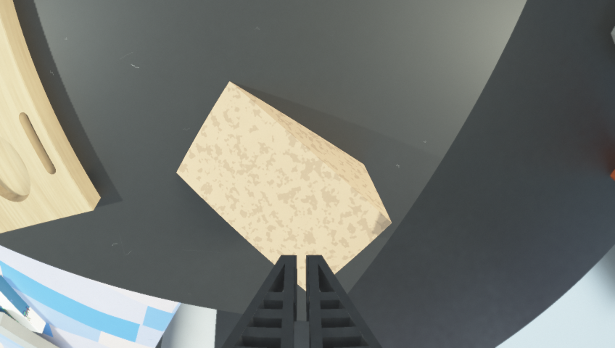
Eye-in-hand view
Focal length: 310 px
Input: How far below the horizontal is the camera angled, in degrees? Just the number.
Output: 55
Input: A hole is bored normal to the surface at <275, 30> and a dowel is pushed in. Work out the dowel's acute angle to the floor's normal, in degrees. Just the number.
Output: 0
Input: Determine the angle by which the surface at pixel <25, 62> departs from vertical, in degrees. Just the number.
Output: 0
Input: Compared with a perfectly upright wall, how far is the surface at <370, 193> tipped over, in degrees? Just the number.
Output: 0
